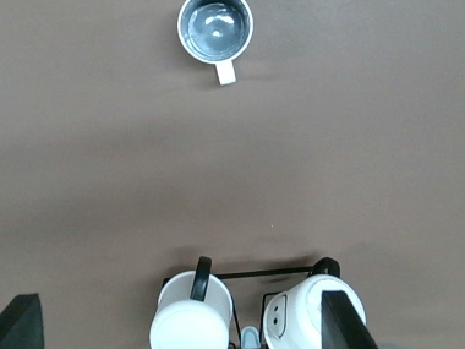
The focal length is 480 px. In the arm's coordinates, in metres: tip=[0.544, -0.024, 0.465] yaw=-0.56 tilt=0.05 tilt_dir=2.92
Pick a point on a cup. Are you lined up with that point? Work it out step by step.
Cup: at (190, 328)
Going straight down, the gripper lands at: (219, 126)
Offset right in the image ~ -0.028 m
Offset up in the image ~ -0.197 m
Image right, in the arm's axes = (cos(yaw), sin(yaw)) = (cos(-0.56), sin(-0.56)) = (0.847, -0.531)
Image up, in the arm's axes = (-sin(yaw), cos(yaw)) = (0.531, 0.847)
Move = offset right * image right + offset up * image up = -0.028 * (0.847, -0.531) + (-0.197) * (0.531, 0.847) = (-0.128, -0.152) m
New position = tip + move = (0.544, -0.024) + (-0.128, -0.152) = (0.416, -0.176) m
Length of the move = sqrt((-0.128)**2 + (-0.152)**2) = 0.199 m
Lined up (within 0.02 m)? 0.199 >= 0.02, so no
